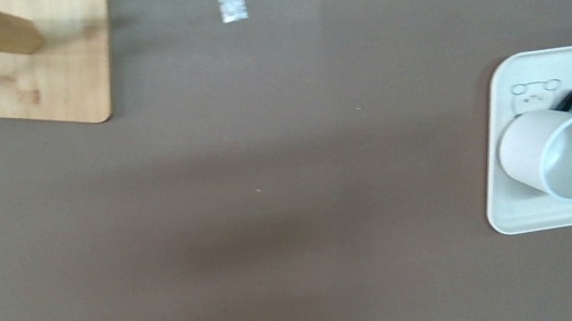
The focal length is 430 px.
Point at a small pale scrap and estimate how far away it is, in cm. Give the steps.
Position in the image: (233, 6)
Endpoints: (219, 9), (246, 2)
Span in pixels = √((246 - 219)² + (9 - 2)²) = 28 px
Actual span ≈ 2.9 cm
Depth = focal length × actual span / span in pixels = 430 × 2.9 / 28 = 44.5 cm
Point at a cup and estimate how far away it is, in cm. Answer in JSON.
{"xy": [566, 153], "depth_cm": 52.0}
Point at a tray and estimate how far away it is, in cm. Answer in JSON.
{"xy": [505, 213], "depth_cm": 54.1}
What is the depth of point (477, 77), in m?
0.49
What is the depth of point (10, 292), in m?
0.51
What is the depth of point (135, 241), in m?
0.51
